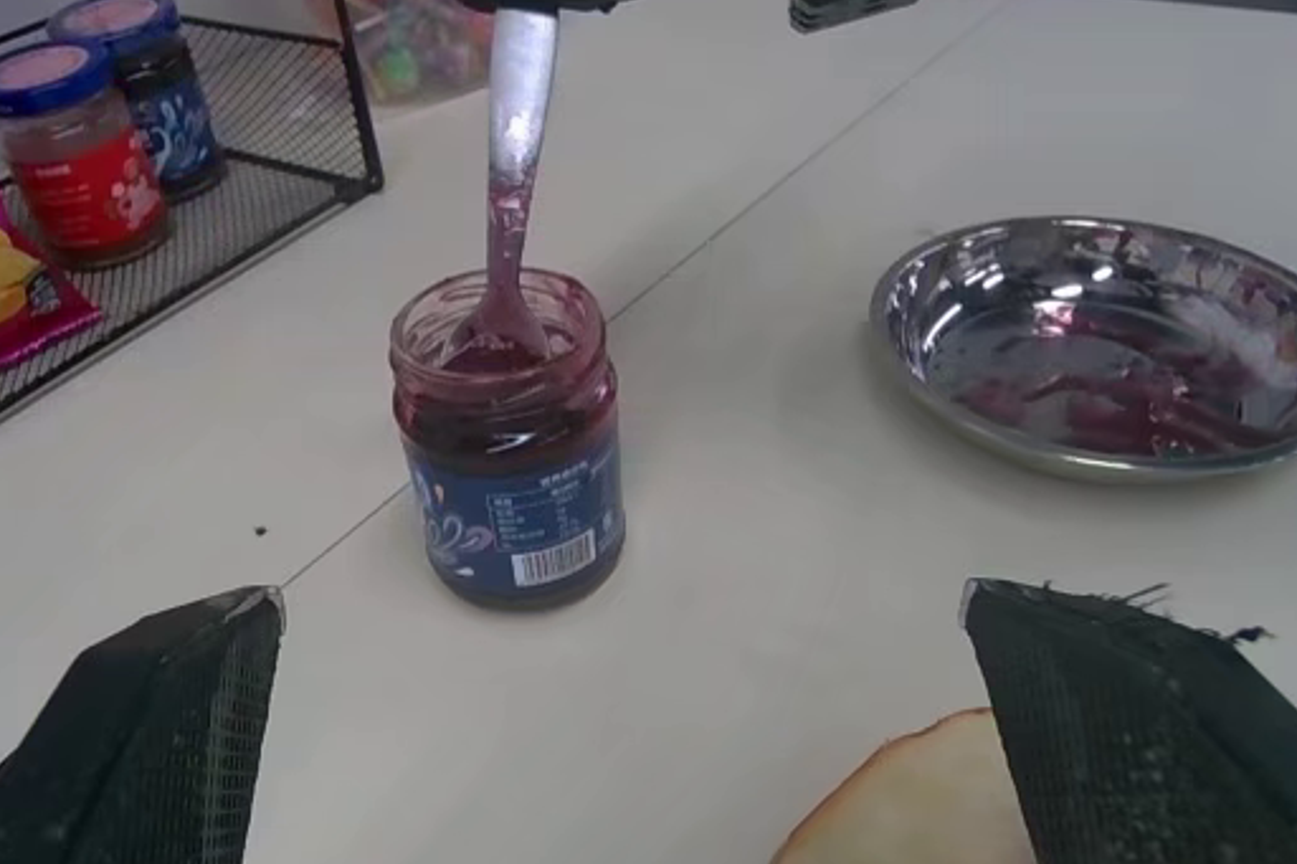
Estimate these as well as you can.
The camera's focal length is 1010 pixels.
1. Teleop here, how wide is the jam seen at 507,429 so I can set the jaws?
52 mm
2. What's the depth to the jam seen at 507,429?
233 mm
